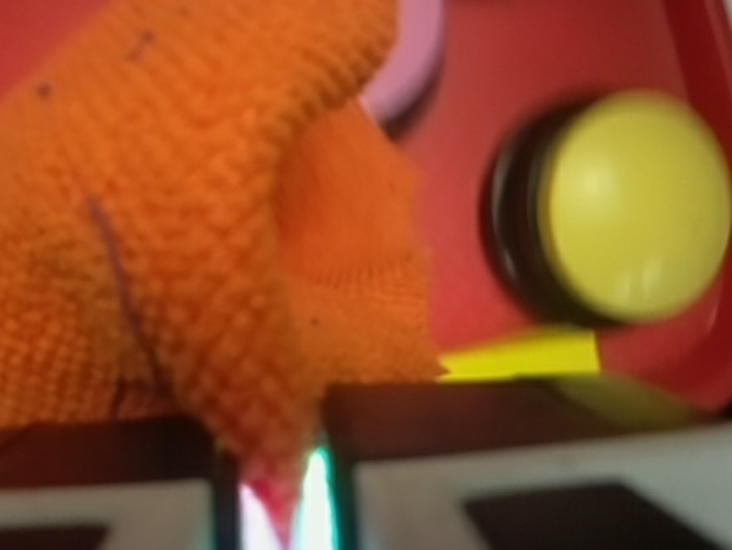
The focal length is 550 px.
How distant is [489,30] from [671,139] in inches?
2.88

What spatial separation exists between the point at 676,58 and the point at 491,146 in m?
0.088

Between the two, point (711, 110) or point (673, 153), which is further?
point (711, 110)

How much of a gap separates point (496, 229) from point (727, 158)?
0.332ft

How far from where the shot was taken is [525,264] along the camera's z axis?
192 millimetres

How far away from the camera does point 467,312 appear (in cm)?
20.4

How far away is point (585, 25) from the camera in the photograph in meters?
0.212

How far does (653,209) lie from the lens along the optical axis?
180 millimetres

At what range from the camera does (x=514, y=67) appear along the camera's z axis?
8.11 inches

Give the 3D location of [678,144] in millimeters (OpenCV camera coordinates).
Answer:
(100, -41, 182)

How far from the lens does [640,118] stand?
18.0cm

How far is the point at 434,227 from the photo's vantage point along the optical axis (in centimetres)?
20.0

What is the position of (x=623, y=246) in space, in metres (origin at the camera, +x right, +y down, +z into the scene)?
(0.081, -0.009, 0.180)

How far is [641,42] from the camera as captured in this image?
21.8 centimetres

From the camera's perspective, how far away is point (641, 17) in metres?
0.218

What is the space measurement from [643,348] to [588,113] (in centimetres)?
9.8

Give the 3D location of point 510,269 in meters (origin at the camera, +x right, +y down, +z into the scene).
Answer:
(0.050, -0.002, 0.197)

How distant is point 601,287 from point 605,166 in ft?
0.124

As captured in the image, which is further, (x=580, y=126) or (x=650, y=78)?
(x=650, y=78)

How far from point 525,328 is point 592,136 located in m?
0.071
